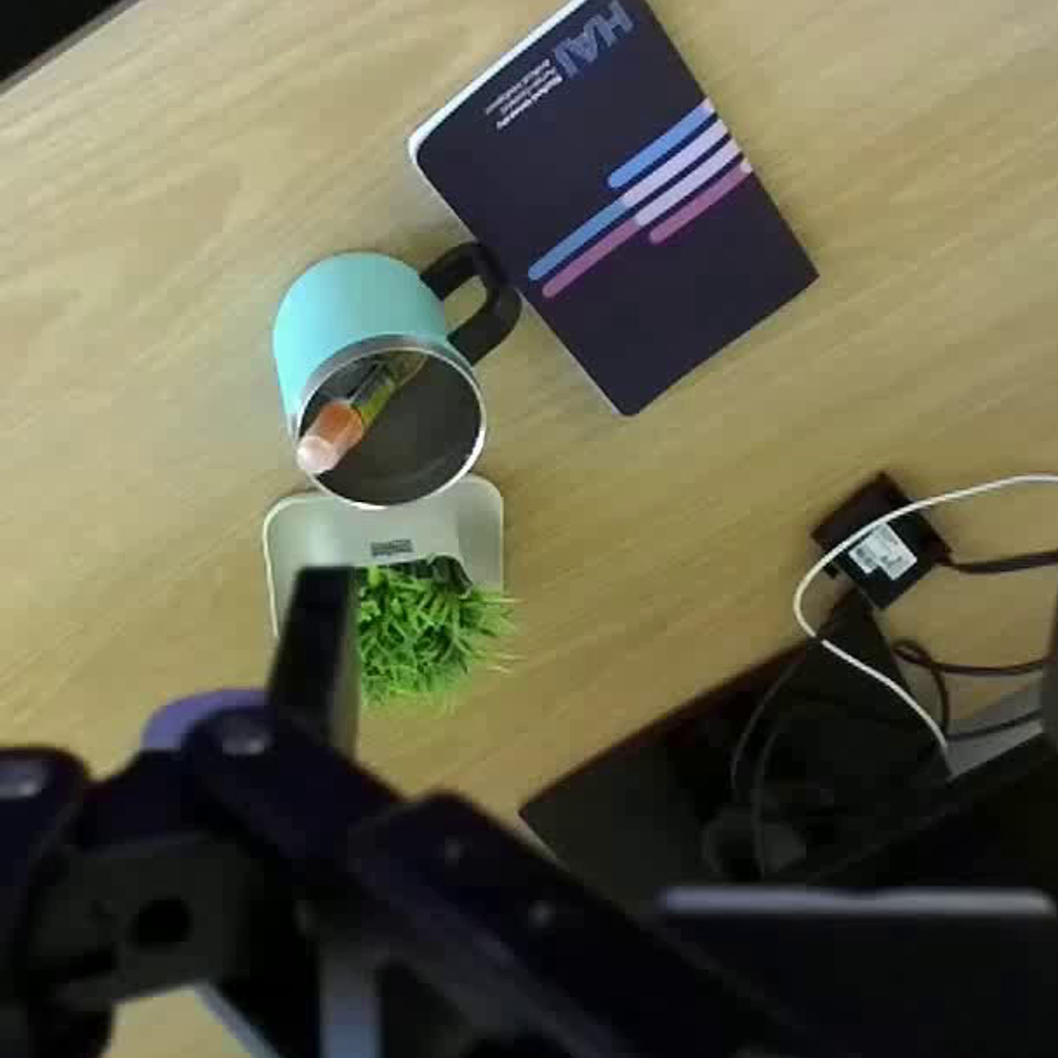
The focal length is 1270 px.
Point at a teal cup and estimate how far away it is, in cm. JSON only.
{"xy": [360, 318], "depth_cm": 58.2}
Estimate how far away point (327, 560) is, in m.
0.74
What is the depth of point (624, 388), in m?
0.72
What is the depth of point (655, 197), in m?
0.66
